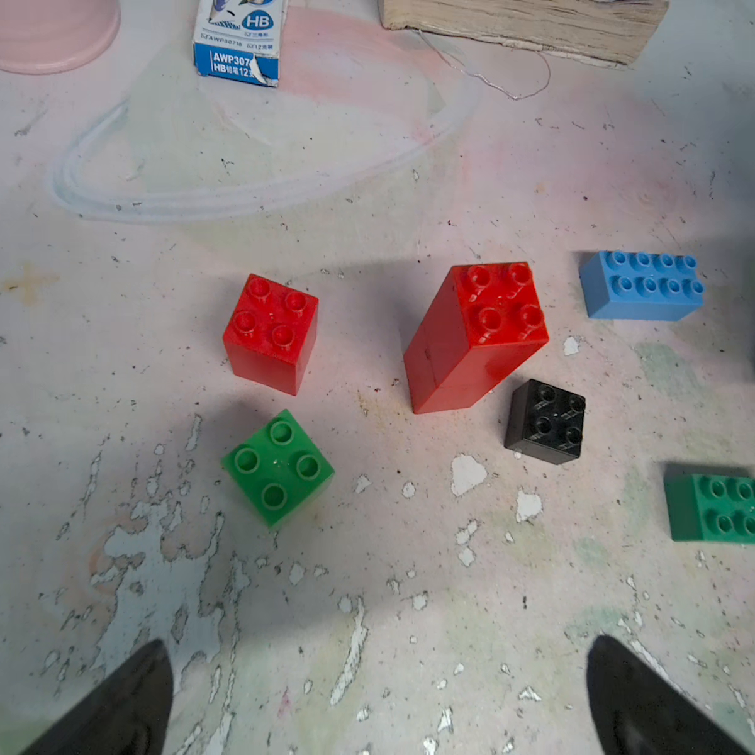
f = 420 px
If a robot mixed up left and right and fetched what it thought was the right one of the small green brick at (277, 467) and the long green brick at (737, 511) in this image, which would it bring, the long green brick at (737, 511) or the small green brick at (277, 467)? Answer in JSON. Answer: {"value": "the small green brick"}
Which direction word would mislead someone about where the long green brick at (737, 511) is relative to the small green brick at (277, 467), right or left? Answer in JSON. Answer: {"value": "left"}
